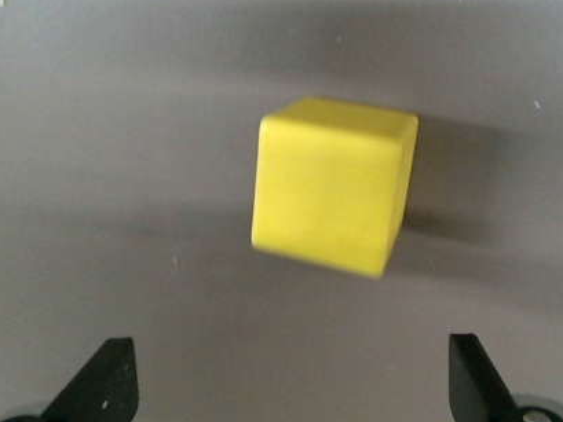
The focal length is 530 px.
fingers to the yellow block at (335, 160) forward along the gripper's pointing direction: 2.7 cm
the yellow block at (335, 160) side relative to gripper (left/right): right
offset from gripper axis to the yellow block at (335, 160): right by 1.3 cm, up by 5.4 cm
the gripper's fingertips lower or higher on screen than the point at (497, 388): higher
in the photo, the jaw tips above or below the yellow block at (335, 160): below
